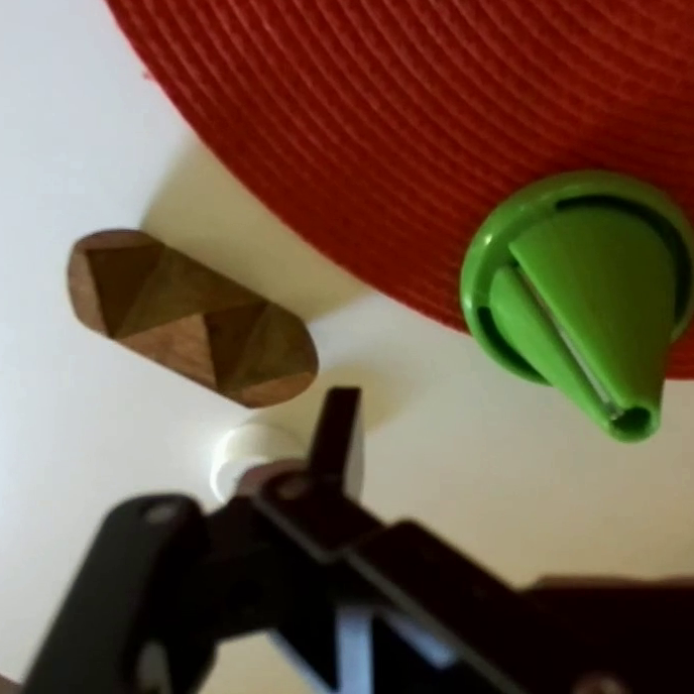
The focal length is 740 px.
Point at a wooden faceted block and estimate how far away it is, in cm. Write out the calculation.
Pixel: (192, 318)
Opposite edges: (70, 256), (311, 381)
Apparent span = √((311 - 70)² + (381 - 256)²) = 271 px
Physical span ≈ 7.4 cm
Depth = focal length × physical span / apparent span = 740 × 7.4 / 271 = 20.2 cm
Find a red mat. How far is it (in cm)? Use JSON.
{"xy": [343, 98], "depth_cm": 19.8}
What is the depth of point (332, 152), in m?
0.207
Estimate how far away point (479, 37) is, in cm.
19.1
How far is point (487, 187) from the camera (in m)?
0.213
